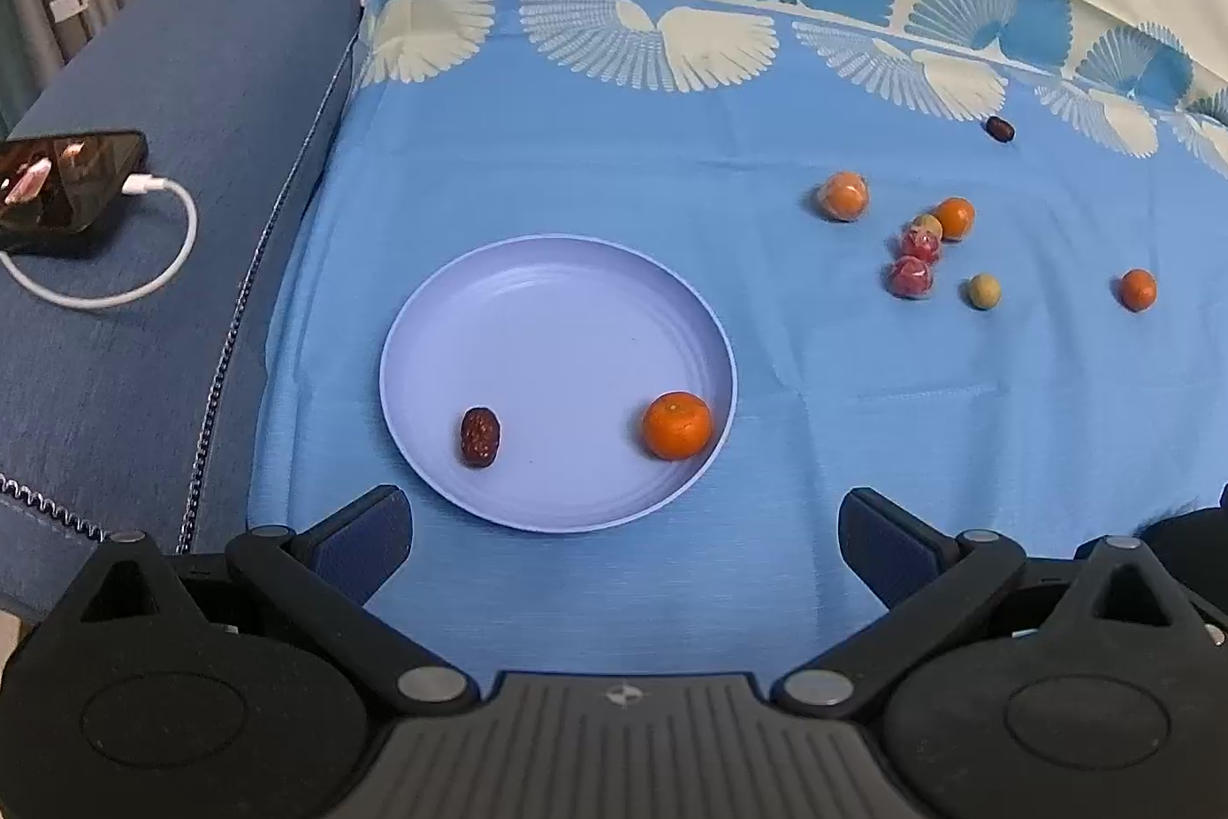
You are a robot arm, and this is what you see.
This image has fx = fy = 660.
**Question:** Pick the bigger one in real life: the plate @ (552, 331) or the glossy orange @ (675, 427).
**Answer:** The plate

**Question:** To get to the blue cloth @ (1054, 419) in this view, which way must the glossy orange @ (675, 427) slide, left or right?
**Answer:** Right

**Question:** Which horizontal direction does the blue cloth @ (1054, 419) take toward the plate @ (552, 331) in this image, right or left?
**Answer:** Left

